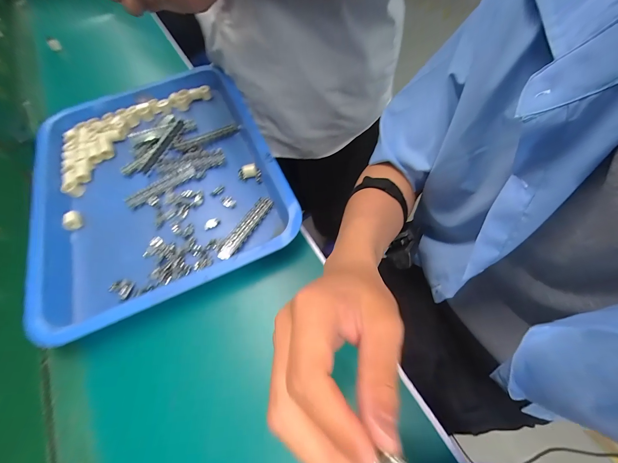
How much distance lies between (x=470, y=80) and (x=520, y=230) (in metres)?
0.140

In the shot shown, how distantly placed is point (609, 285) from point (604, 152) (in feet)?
0.371

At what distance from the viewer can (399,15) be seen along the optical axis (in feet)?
1.325

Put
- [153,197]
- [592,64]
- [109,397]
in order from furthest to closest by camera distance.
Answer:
[153,197] → [109,397] → [592,64]

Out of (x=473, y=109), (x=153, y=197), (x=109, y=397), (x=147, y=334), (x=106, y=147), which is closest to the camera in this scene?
(x=473, y=109)

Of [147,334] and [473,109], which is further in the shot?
[147,334]

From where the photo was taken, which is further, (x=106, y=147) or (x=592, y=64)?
(x=106, y=147)

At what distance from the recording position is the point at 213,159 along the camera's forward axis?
421mm

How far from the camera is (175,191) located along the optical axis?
0.399 metres

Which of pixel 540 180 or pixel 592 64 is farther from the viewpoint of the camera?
pixel 540 180

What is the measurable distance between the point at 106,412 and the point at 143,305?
116 mm

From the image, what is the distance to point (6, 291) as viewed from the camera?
0.378 m

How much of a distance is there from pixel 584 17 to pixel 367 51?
284mm

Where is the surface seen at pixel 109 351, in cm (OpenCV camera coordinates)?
(-23.8, 14.4, 31.2)

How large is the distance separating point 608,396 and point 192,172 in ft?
1.783

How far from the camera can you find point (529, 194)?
0.712 feet

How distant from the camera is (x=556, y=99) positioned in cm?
17.2

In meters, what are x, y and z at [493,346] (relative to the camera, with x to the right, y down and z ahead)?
(0.259, 0.162, 0.367)

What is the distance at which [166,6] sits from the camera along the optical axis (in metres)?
0.293

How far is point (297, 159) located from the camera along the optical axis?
581mm

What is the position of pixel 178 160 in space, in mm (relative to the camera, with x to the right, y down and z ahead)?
(-213, -115, 425)

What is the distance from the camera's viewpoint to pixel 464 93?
240mm

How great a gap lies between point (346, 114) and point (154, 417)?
1.732 ft
